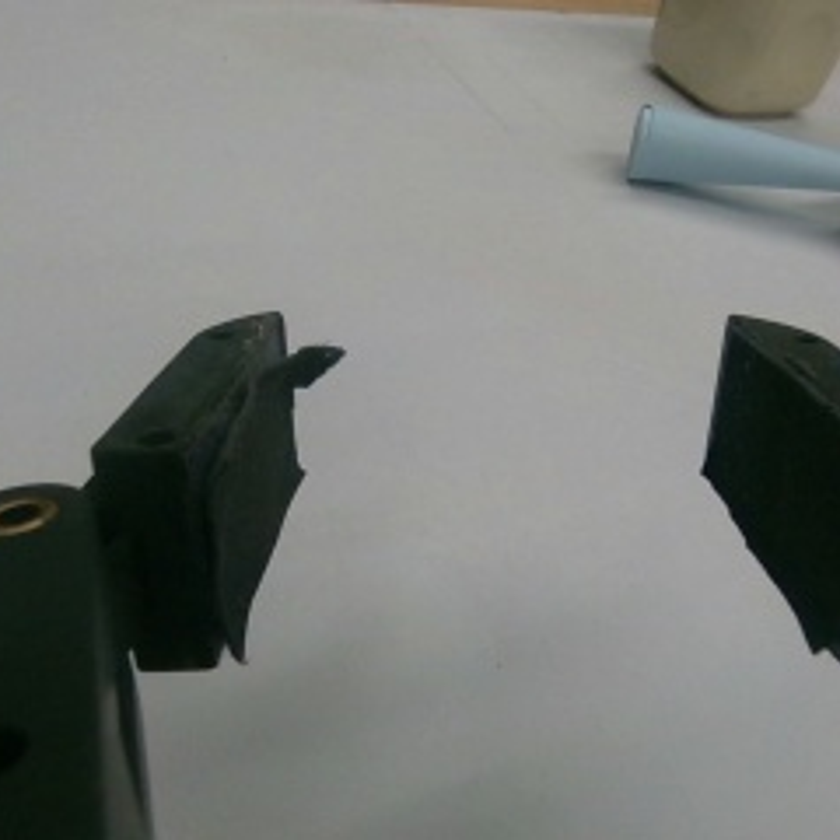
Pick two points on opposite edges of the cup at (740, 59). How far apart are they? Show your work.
True size ≈ 9.6 cm
Edge pixels: (652, 59), (838, 59)
Apparent size = 838 − 652 = 186 px
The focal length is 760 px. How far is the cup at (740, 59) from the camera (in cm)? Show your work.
Depth = focal length × true size ÷ apparent size = 760 × 9.6 ÷ 186 = 39.2 cm
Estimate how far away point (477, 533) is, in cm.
18.3
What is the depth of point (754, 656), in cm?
17.4
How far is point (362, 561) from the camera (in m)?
0.172
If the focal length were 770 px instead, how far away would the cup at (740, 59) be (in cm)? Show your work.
Depth = focal length × true size ÷ apparent size = 770 × 9.6 ÷ 186 = 39.7 cm
